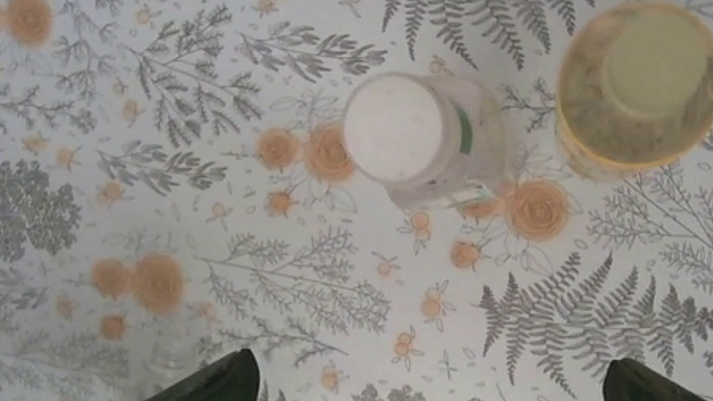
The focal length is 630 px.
Ignore everything else; how wide is the white bottle cap at pixel [396, 124] (centimetres)? Number only.
=> 3.7
